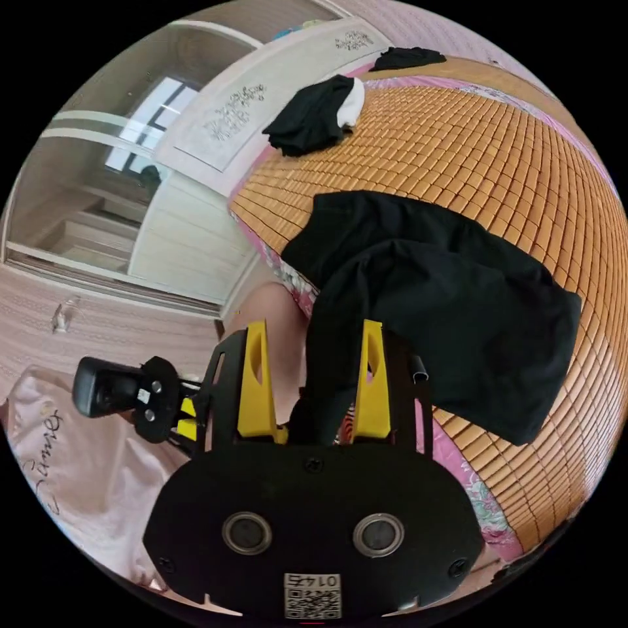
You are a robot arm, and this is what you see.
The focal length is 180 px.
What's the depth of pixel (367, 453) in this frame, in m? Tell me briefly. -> Somewhere near 0.05 m.
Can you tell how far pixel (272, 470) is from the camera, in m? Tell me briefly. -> I'd say 0.04 m.
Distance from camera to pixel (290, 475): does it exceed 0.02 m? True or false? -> True
